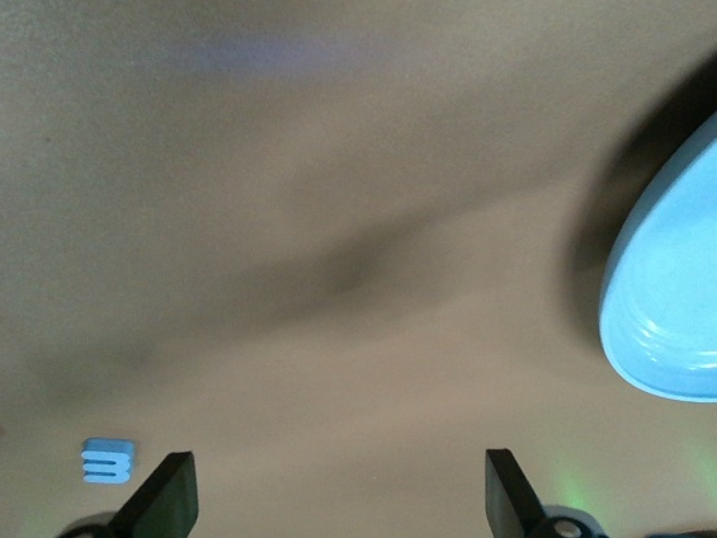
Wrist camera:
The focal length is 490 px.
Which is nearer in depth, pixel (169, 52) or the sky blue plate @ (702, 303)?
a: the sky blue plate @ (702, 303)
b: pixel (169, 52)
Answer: b
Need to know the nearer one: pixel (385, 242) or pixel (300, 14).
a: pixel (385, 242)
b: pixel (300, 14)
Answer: b
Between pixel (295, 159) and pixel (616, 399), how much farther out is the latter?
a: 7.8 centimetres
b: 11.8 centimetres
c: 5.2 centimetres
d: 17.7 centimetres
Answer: b
